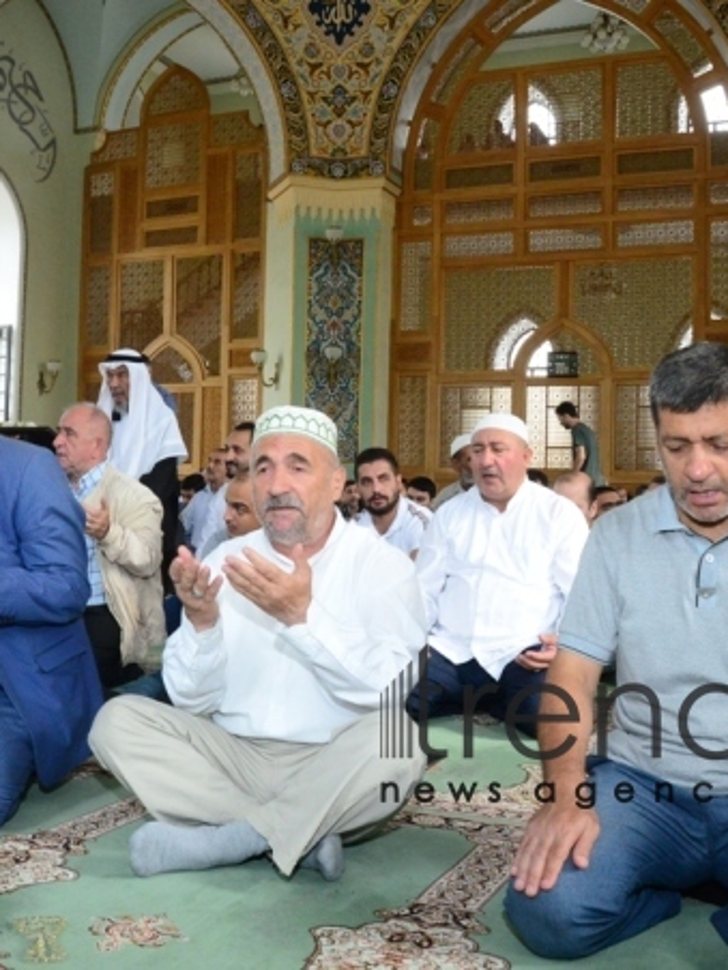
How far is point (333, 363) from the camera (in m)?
9.94
